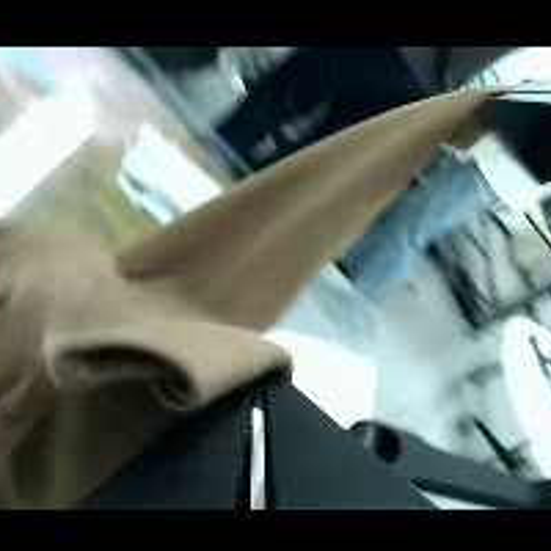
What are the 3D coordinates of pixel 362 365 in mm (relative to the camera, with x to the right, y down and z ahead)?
(148, 153, 1133)

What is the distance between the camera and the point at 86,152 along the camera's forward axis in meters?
0.866

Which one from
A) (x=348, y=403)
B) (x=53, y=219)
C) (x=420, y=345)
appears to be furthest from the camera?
(x=420, y=345)

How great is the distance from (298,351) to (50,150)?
460 millimetres

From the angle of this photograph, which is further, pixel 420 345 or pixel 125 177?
pixel 420 345

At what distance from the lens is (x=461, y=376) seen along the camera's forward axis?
314.8 centimetres

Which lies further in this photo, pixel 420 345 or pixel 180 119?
pixel 420 345

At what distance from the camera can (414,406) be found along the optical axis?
2.674m

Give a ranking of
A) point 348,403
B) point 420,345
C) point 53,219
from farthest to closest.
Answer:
point 420,345, point 348,403, point 53,219

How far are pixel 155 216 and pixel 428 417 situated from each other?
2.094 m

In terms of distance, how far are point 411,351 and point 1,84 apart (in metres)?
2.363

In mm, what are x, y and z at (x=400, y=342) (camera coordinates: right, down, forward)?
(539, 291, 2862)

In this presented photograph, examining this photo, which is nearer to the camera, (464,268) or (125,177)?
(125,177)

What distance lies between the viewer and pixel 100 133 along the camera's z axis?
90.5 centimetres

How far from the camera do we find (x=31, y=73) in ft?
2.816

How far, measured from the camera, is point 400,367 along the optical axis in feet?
9.020

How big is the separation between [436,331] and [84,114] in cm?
256.9

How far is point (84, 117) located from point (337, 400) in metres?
0.556

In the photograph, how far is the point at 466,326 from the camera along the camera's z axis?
138.28 inches

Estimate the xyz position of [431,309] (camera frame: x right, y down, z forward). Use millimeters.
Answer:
(764, 170, 3277)

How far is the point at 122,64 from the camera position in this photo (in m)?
1.032

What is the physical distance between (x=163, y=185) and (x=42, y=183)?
0.582 feet

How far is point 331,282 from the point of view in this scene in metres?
1.199
